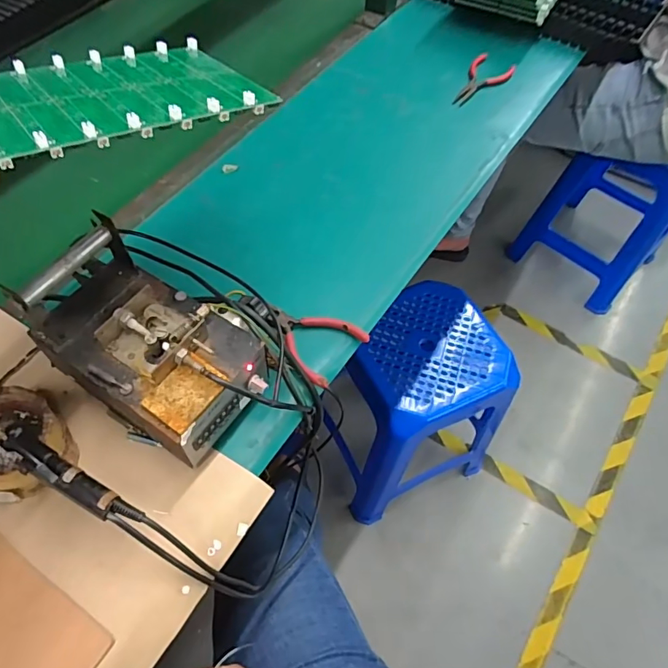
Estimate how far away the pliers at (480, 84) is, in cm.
71.2
